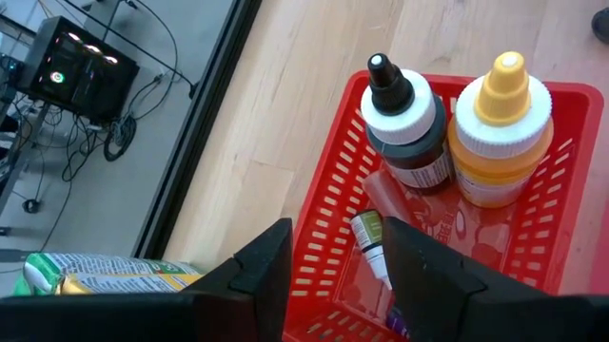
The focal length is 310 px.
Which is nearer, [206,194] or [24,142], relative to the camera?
[206,194]

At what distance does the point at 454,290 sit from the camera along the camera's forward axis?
0.062 metres

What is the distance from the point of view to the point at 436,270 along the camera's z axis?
6.9 cm

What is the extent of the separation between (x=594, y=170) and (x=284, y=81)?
0.221m

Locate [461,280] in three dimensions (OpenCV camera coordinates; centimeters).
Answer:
(3.1, 2.2, 6.2)

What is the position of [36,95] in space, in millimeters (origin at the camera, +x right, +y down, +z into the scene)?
(-1547, -449, 1745)

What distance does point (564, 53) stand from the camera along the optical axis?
179mm

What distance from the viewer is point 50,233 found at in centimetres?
205.8

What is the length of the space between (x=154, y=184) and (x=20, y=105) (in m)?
1.289

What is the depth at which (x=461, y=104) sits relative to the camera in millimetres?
104

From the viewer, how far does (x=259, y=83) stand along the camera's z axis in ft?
0.953

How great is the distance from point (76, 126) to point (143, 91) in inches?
27.30

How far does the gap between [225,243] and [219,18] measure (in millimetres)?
1914

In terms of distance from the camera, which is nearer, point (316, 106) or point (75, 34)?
point (316, 106)

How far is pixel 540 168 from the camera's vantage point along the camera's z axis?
152 mm

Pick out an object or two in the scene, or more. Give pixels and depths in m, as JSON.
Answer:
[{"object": "red basket", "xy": [557, 203], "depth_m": 0.125}, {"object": "small green-labelled bottle", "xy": [370, 241], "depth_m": 0.181}]

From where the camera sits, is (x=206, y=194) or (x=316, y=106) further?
(x=206, y=194)

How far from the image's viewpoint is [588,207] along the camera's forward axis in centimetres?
15.4
